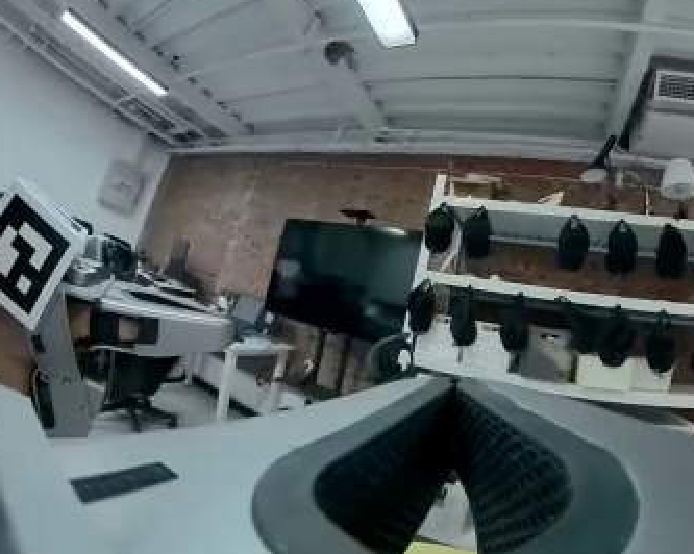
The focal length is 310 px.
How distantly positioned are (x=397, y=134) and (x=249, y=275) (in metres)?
1.995

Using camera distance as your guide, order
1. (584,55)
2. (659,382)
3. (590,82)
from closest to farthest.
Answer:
1. (659,382)
2. (584,55)
3. (590,82)

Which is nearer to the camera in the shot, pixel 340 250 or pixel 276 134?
pixel 340 250

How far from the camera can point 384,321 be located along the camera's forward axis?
1.930 metres

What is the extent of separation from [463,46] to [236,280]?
297.8 cm

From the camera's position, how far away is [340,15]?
172.5 cm

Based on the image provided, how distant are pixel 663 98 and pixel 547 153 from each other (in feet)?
3.134

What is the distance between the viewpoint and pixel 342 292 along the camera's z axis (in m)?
2.126

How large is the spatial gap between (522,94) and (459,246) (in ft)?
4.109

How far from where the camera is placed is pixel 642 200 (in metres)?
1.469

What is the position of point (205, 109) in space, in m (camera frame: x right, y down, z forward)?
(-1.814, -1.910, 3.576)

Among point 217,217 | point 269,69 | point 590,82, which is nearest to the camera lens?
point 590,82

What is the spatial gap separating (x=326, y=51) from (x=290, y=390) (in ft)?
6.682

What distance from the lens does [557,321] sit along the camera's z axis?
137.5cm

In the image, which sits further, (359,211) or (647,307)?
(359,211)

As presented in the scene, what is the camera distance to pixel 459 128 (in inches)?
99.66

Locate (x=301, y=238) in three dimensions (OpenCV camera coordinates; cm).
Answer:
(-34.3, -27.9, 241.2)

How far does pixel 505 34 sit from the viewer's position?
1369 millimetres

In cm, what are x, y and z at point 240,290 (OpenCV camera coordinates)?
(-107.4, 14.6, 334.1)

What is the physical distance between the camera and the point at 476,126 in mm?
2403

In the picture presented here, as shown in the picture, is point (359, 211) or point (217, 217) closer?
point (359, 211)

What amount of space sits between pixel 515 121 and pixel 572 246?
154.5 cm

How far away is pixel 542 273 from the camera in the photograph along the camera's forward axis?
1.808 metres
